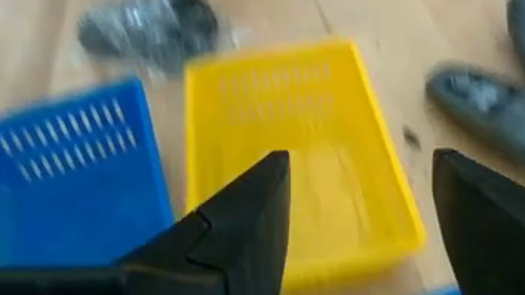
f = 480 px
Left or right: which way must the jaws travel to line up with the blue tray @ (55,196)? Left.
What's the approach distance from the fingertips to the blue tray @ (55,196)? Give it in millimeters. 175 millimetres.
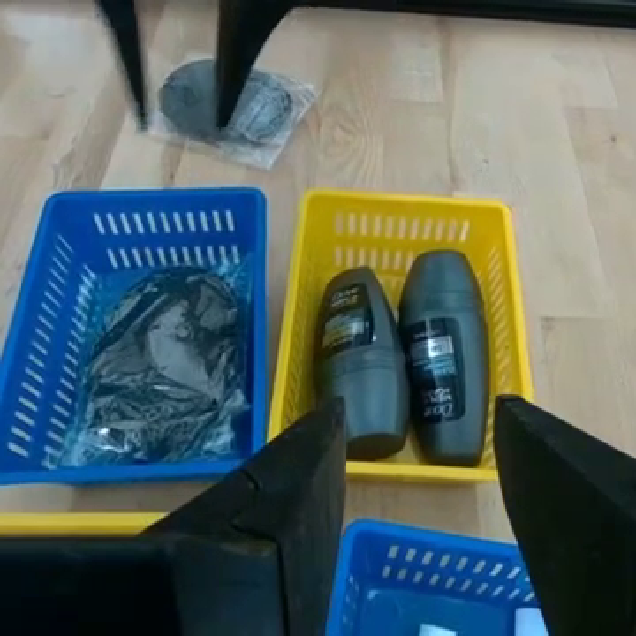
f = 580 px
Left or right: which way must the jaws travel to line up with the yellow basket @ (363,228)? Left.
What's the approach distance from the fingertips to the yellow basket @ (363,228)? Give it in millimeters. 222 millimetres.
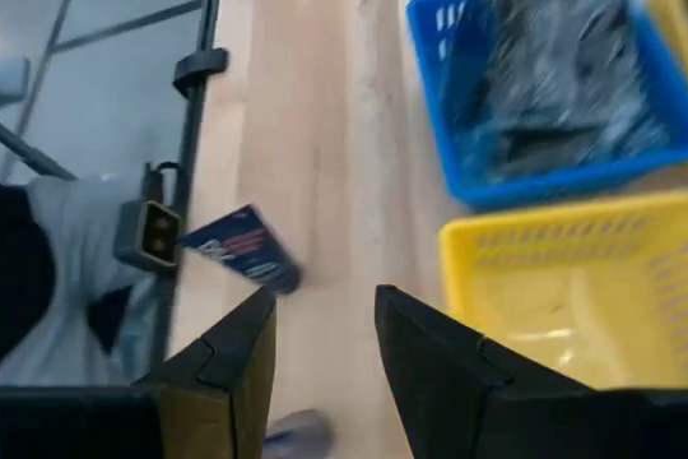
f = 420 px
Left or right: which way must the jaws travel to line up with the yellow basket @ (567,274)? Right.
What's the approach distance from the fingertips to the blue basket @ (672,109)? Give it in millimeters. 112 millimetres.
